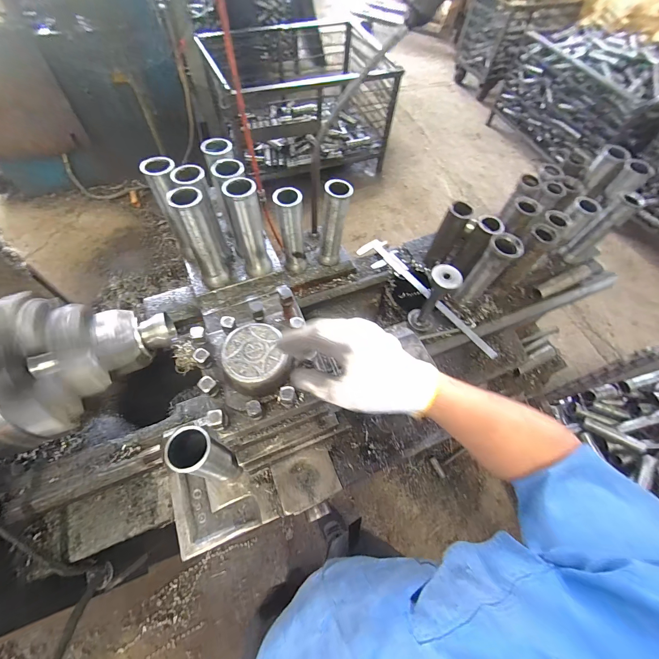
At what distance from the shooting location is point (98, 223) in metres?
1.83

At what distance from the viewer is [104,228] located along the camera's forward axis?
1.82 meters

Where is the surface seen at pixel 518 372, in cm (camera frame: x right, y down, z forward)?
(57.7, 13.0, 95.1)

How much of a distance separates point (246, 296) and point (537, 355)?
89.2 cm

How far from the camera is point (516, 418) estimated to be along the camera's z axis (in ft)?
1.10

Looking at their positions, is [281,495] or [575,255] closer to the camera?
[281,495]

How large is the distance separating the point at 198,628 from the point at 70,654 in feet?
1.22

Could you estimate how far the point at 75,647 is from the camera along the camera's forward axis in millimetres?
984

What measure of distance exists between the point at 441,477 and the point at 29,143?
2.75m

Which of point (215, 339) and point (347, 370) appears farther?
point (215, 339)

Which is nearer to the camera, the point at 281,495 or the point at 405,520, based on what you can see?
the point at 281,495

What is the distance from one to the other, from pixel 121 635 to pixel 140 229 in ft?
6.01

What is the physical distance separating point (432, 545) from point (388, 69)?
7.836 ft

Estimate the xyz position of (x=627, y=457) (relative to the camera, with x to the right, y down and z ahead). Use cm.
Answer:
(110.3, 47.5, 115.5)

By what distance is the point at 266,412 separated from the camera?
1.309ft

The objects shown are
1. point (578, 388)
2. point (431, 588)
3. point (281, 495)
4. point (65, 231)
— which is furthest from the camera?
point (65, 231)

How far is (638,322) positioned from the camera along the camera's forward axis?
2.03 metres

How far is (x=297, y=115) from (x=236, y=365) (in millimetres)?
2288

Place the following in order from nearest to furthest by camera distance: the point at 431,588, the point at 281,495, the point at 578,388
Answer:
the point at 431,588 < the point at 281,495 < the point at 578,388

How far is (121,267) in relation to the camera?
1695 mm

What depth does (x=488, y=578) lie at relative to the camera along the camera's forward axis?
257 millimetres

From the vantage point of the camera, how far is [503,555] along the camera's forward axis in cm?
27.5

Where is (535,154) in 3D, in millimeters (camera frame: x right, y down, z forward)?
(1423, -1210, 2157)
